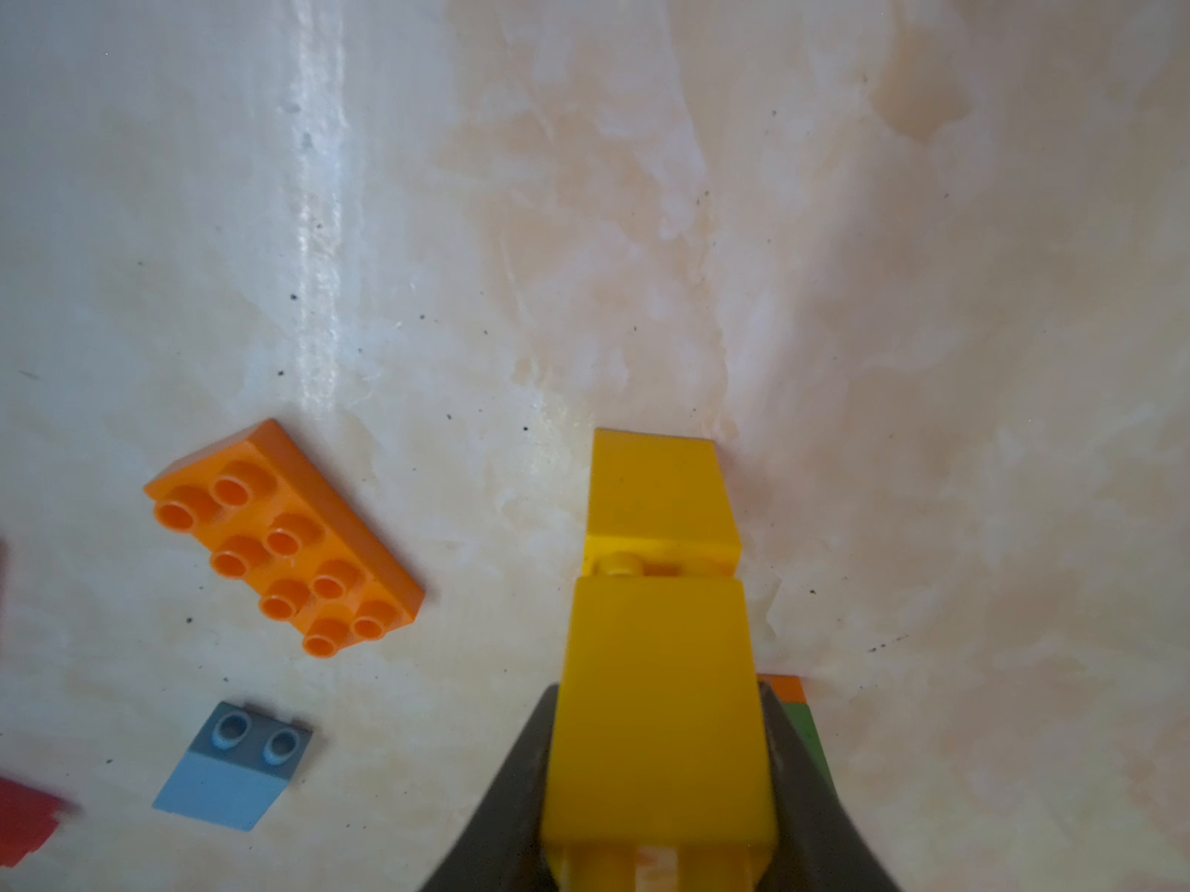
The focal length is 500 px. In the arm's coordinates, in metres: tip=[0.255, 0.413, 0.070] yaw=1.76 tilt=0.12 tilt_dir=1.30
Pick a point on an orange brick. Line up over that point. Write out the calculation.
Orange brick: at (243, 493)
Going straight down, the gripper lands at: (632, 510)
Offset right in the picture ≈ -0.094 m
Offset up in the picture ≈ 0.019 m
Picture right, in the arm's axes = (cos(yaw), sin(yaw)) = (cos(1.76), sin(1.76)) = (-0.188, 0.982)
Picture up, in the arm's axes = (-sin(yaw), cos(yaw)) = (-0.982, -0.188)
Move = offset right * picture right + offset up * picture up = -0.094 * (-0.188, 0.982) + 0.019 * (-0.982, -0.188) = (-0.001, -0.096) m
Target = tip + move = (0.255, 0.413) + (-0.001, -0.096) = (0.254, 0.317) m
Distance to move = sqrt((-0.001)^2 + (-0.096)^2) = 0.096 m
Already lined up (within 0.02 m)? 0.096 >= 0.02, so no
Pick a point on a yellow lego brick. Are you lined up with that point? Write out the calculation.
Yellow lego brick: at (660, 775)
Going straight down, the gripper lands at: (632, 510)
Offset right in the picture ≈ -0.002 m
Offset up in the picture ≈ 0.023 m (as if seen from straight overhead; perspective puts the point's pixel below the landing spot)
Picture right, in the arm's axes = (cos(yaw), sin(yaw)) = (cos(1.76), sin(1.76)) = (-0.188, 0.982)
Picture up, in the arm's axes = (-sin(yaw), cos(yaw)) = (-0.982, -0.188)
Move = offset right * picture right + offset up * picture up = -0.002 * (-0.188, 0.982) + 0.023 * (-0.982, -0.188) = (-0.022, -0.006) m
Target = tip + move = (0.255, 0.413) + (-0.022, -0.006) = (0.233, 0.407) m
Distance to move = sqrt((-0.022)^2 + (-0.006)^2) = 0.023 m
Lined up (within 0.02 m)? 0.023 >= 0.02, so no
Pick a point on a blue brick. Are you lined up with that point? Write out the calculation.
Blue brick: at (233, 772)
Going straight down, the gripper lands at: (632, 510)
Offset right in the picture ≈ -0.134 m
Offset up in the picture ≈ -0.083 m
Picture right, in the arm's axes = (cos(yaw), sin(yaw)) = (cos(1.76), sin(1.76)) = (-0.188, 0.982)
Picture up, in the arm's axes = (-sin(yaw), cos(yaw)) = (-0.982, -0.188)
Move = offset right * picture right + offset up * picture up = -0.134 * (-0.188, 0.982) + (-0.083) * (-0.982, -0.188) = (0.107, -0.116) m
Target = tip + move = (0.255, 0.413) + (0.107, -0.116) = (0.362, 0.297) m
Distance to move = sqrt(0.107^2 + (-0.116)^2) = 0.158 m
Lined up (within 0.02 m)? 0.158 >= 0.02, so no
